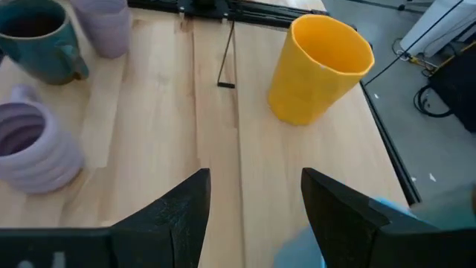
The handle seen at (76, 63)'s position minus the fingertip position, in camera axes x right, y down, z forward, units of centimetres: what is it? -24.4, -12.5, 24.3
